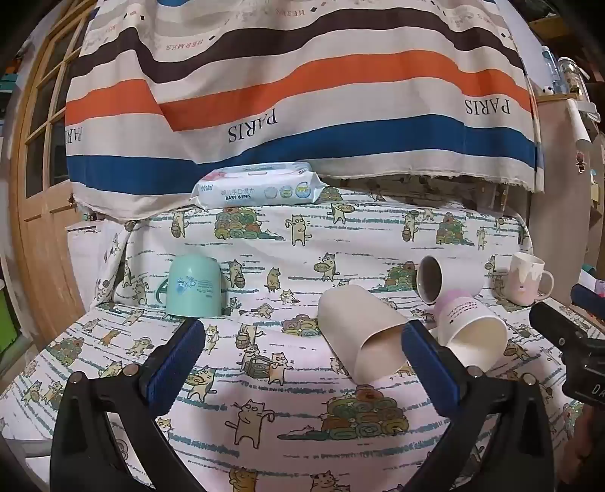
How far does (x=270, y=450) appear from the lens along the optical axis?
0.13 m

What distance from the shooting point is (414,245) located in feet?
1.29

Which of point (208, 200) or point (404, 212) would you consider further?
point (404, 212)

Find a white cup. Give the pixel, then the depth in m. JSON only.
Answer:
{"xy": [450, 280], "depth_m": 0.313}

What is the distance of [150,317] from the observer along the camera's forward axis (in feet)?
1.00

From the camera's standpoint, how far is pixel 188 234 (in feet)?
1.16

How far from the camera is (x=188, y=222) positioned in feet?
1.15

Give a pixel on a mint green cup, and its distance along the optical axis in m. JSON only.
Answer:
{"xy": [194, 286], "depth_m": 0.302}

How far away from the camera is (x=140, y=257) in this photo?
1.155 feet

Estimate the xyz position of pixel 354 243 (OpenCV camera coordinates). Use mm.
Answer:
(88, -15, 385)

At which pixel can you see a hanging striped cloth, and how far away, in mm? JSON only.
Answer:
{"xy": [303, 94], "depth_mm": 360}

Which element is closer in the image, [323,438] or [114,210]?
[323,438]

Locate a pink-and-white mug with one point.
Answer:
(528, 280)

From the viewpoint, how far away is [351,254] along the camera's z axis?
39.4 cm

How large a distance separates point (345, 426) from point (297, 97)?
19.14 inches

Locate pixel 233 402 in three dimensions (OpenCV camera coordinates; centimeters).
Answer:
(-6.4, 13.9, 17.7)

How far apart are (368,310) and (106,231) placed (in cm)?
47.0

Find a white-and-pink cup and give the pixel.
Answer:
(469,326)

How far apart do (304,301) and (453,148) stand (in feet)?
1.26

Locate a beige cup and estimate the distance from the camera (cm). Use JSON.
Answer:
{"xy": [359, 333], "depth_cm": 19.3}

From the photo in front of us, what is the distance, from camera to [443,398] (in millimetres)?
57

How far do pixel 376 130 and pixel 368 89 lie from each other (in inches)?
3.21

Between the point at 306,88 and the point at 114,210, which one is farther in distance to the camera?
the point at 306,88
